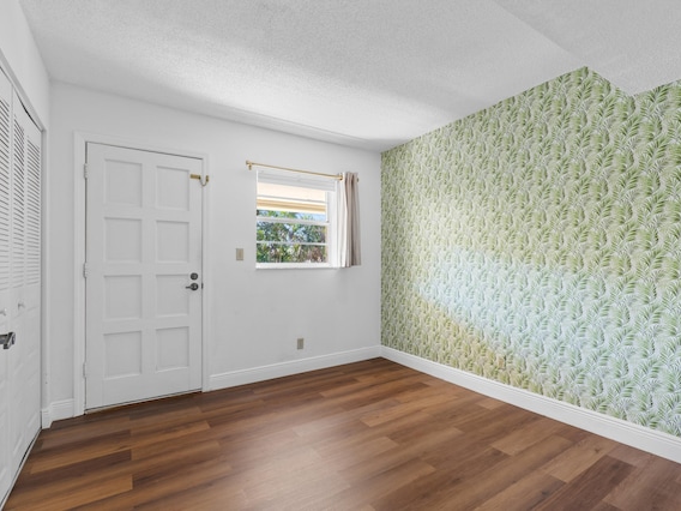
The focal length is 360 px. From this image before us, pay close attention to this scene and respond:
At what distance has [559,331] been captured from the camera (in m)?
2.70

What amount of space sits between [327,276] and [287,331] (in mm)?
756

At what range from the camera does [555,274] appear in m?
2.72

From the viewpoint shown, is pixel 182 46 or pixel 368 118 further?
pixel 368 118

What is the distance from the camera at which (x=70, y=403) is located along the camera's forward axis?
2.81 meters

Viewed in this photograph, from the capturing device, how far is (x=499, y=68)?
2542 millimetres

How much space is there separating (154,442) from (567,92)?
385cm

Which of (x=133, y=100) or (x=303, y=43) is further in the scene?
(x=133, y=100)

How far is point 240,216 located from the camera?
3.53m

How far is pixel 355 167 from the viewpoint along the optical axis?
4.29m

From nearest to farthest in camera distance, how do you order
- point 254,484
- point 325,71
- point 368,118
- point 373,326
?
1. point 254,484
2. point 325,71
3. point 368,118
4. point 373,326

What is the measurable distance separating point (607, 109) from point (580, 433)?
2267mm

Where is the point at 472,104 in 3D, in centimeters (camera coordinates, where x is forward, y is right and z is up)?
(317, 118, 134)

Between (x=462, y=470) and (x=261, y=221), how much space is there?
108 inches

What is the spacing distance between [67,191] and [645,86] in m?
4.11

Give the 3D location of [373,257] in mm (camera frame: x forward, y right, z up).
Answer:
(4455, 414, -22)

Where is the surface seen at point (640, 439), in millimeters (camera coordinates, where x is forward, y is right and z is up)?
(2264, 1939, -1187)

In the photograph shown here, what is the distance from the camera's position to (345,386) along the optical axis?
11.3 feet

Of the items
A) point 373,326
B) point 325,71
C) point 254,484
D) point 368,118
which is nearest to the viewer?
point 254,484

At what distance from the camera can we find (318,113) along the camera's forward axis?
131 inches

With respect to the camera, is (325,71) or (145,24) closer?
(145,24)

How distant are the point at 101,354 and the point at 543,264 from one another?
3.60 m

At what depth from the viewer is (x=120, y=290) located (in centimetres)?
301
